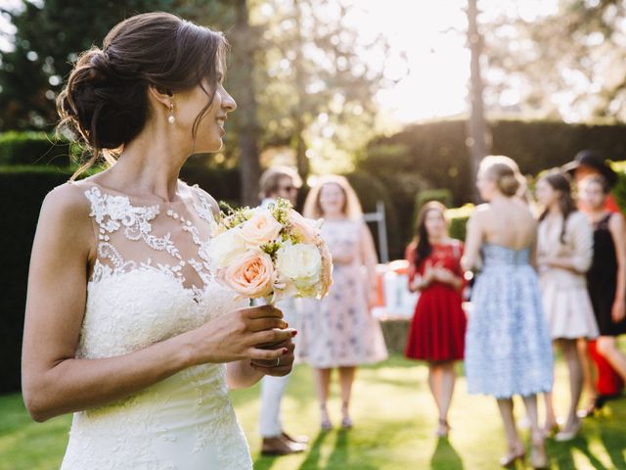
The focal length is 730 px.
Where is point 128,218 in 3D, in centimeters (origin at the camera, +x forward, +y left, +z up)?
(189, 48, 4)

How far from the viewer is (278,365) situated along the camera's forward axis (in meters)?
1.90

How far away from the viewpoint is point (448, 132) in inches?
830

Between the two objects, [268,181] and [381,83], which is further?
[381,83]

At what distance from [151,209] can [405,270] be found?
8909mm

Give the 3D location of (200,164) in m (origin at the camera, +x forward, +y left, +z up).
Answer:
(18.36, 2.85, 1.77)

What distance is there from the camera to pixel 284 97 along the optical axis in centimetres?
1806

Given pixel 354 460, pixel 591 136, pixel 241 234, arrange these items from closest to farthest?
pixel 241 234 → pixel 354 460 → pixel 591 136

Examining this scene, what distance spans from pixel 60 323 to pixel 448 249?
5354 millimetres

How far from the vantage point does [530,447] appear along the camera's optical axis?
564cm

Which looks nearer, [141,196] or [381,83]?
[141,196]

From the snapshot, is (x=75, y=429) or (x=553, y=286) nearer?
(x=75, y=429)

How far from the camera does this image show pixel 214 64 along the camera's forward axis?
1969 mm

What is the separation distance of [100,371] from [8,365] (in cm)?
771

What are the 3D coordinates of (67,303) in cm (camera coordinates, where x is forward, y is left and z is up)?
(170, 57, -16)

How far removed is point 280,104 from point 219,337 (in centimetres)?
1671

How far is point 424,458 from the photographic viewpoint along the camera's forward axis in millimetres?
5504

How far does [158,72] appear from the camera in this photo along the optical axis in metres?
1.89

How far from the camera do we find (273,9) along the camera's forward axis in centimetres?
1847

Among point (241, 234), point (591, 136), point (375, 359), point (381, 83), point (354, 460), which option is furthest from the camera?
point (591, 136)

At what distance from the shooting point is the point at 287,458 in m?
5.64

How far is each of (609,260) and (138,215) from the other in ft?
18.5

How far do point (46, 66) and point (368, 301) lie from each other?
11.3 m
